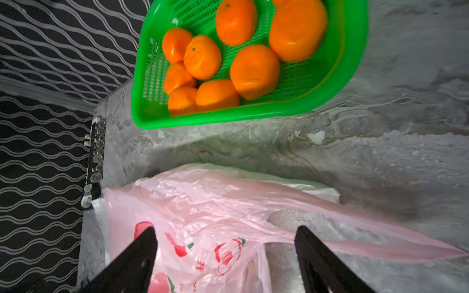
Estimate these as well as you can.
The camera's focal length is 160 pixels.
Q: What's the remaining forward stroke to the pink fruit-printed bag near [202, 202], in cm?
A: 10 centimetres
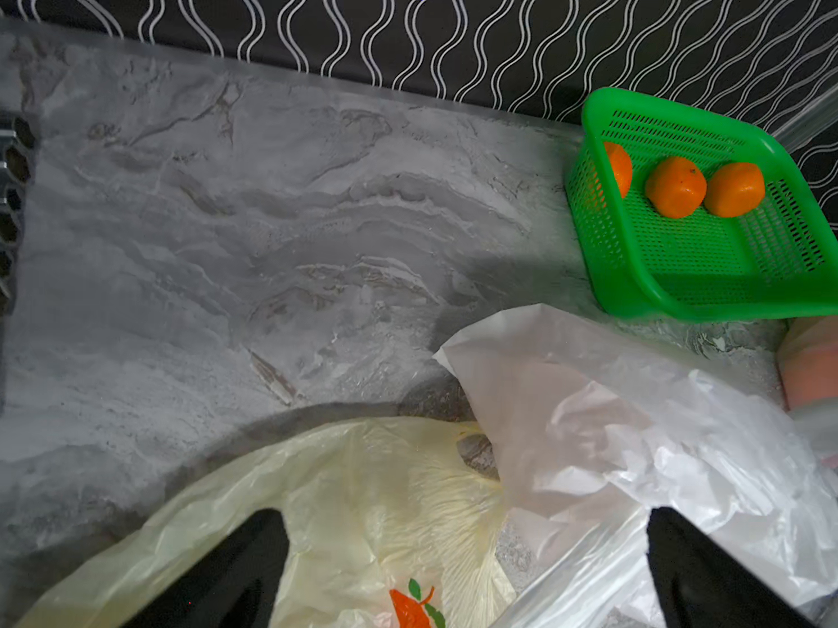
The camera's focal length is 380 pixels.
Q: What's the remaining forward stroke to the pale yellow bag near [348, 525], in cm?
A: 11 centimetres
